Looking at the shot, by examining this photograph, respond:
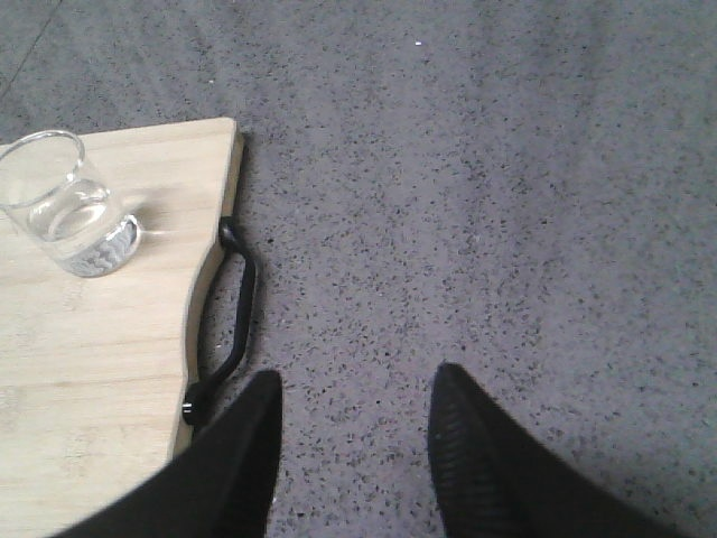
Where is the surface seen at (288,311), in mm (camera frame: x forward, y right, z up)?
(271, -37, -27)

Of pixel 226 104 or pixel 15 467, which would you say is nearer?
pixel 15 467

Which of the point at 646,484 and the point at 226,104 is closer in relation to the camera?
the point at 646,484

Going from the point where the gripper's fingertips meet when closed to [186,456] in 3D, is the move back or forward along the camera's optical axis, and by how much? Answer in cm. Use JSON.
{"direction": "back", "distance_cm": 3.7}

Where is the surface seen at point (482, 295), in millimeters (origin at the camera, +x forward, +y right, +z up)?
(261, 57, -18)

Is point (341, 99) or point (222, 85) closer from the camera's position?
point (341, 99)

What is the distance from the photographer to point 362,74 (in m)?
0.377

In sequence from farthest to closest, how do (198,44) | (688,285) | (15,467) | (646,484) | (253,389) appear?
(198,44) → (688,285) → (15,467) → (646,484) → (253,389)

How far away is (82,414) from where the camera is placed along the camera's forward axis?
23.6cm

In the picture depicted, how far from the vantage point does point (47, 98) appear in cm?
41.9

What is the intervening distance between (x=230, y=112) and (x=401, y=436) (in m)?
0.250

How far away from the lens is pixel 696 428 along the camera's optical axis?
21.2cm

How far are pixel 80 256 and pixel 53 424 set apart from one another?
0.079 meters

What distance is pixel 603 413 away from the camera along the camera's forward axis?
0.221m

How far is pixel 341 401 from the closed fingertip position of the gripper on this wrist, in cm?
12.7

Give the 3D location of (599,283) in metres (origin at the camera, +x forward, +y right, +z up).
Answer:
(0.255, 0.110, -0.012)

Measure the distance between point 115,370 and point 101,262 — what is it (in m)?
0.060

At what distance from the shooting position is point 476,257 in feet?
0.899

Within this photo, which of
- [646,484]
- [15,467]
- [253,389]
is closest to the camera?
[253,389]

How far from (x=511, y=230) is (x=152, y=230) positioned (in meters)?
0.189

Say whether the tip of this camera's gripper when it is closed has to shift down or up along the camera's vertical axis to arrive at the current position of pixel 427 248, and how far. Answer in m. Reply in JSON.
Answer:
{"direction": "up", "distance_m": 0.036}

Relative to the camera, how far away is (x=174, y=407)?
231 millimetres

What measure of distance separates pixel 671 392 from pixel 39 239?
0.930ft

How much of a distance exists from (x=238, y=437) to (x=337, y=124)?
28.7 cm

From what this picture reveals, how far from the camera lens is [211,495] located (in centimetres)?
7.0

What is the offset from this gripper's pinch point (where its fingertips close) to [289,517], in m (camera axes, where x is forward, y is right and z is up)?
(0.098, -0.029, -0.070)

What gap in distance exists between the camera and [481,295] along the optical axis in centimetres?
26.1
